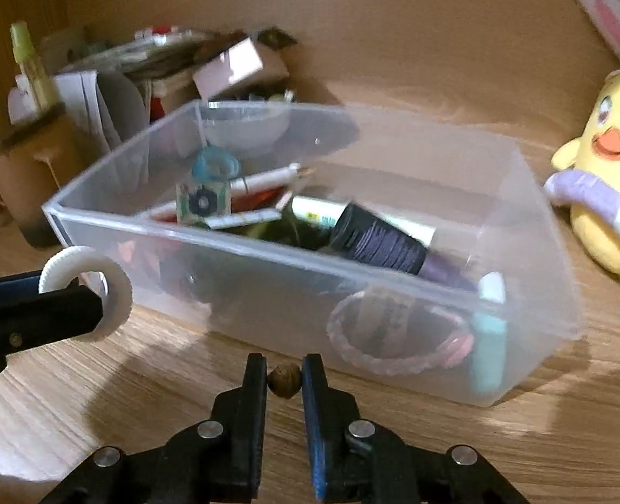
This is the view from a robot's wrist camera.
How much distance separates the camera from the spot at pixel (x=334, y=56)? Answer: About 30.6 centimetres from the camera.
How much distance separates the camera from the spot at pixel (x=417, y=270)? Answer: About 15.9 centimetres from the camera.
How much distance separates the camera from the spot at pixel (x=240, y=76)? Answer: About 27.5 centimetres from the camera.
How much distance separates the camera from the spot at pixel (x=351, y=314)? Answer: About 12.2 centimetres from the camera.
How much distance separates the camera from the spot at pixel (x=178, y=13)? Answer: About 30.7 centimetres from the camera.
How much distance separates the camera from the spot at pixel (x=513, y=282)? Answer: About 15.9 centimetres from the camera.
